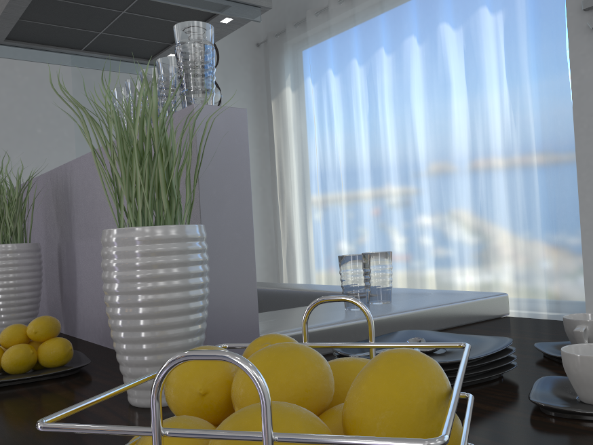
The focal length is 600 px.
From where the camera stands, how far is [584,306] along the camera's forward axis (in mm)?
3494

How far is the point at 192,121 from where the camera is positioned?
38.9 inches

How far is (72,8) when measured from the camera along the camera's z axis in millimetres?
2435

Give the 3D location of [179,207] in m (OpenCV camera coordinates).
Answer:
(-0.16, -0.02, 0.83)

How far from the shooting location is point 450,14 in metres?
4.19

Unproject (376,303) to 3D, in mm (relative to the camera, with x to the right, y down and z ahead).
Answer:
(184, 185, 1369)

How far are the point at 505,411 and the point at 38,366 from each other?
0.81m

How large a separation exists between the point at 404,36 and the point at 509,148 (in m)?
1.33

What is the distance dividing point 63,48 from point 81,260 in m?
1.78

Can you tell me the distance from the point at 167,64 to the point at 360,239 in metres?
4.05

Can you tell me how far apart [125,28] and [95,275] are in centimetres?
164

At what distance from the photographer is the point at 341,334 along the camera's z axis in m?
1.14

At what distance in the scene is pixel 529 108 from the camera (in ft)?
12.4

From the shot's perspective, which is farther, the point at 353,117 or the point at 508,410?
the point at 353,117

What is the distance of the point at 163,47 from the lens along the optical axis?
2.96 meters

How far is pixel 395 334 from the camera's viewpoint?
1.02 metres

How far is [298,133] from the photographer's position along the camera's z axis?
18.5 ft

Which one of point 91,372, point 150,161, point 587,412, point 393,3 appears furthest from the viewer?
point 393,3

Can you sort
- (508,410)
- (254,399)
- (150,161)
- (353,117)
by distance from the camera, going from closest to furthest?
(254,399), (508,410), (150,161), (353,117)

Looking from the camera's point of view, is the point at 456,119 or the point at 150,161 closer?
the point at 150,161

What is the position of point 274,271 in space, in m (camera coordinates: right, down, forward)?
(-0.22, 0.50, 6.17)

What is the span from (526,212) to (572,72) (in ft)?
2.90

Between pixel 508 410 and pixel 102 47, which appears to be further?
pixel 102 47
